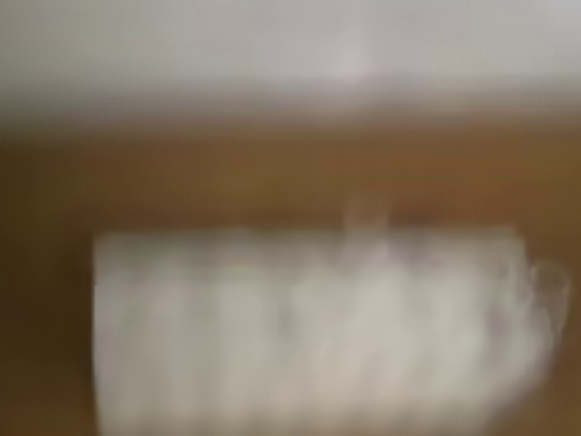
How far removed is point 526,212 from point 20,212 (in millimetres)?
282

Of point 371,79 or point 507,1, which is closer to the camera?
point 507,1

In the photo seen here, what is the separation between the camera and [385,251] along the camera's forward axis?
49.5cm

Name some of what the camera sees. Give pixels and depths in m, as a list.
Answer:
- rack [315, 340]: 0.365 m

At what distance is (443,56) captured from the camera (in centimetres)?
48.6

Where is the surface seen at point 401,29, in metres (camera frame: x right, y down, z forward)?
(0.055, -0.095, 0.463)

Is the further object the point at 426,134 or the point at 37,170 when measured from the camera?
the point at 426,134

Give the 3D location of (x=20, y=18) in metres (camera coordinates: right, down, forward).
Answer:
(-0.128, -0.094, 0.422)

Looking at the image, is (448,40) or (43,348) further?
(448,40)

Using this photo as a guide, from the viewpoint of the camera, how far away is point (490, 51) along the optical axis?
1.596 ft

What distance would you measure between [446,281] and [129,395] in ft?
0.46

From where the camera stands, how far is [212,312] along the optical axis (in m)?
0.36

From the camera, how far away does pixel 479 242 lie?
0.51 meters

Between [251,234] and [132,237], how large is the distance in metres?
0.06

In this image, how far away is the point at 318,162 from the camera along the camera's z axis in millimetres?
516

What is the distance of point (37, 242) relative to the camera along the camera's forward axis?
465 millimetres

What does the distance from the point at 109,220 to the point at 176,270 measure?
0.12 metres

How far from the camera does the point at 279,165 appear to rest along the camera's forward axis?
1.677 feet
